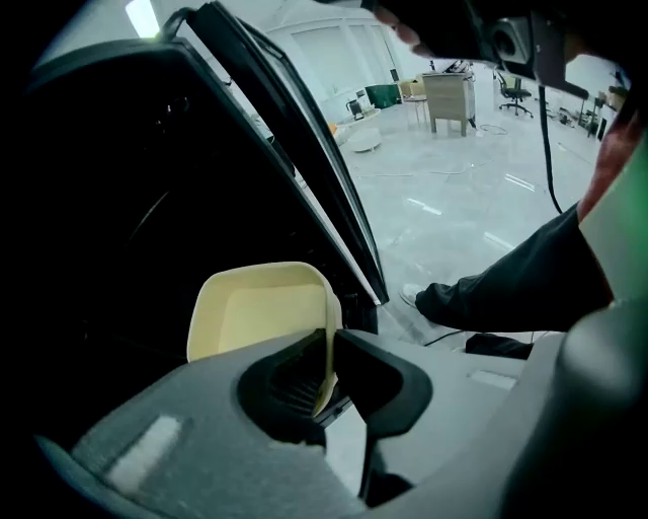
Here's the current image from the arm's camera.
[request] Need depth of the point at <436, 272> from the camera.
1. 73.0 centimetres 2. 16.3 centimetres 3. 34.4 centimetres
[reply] 1. 73.0 centimetres
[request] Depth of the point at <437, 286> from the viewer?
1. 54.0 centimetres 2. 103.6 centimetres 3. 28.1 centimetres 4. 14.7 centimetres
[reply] 1. 54.0 centimetres
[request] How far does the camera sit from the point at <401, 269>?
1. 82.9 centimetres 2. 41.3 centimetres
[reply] 1. 82.9 centimetres
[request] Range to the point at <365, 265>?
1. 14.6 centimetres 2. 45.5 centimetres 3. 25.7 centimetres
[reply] 2. 45.5 centimetres
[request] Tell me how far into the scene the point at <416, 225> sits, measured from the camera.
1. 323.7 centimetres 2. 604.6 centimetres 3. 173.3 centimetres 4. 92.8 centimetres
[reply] 4. 92.8 centimetres
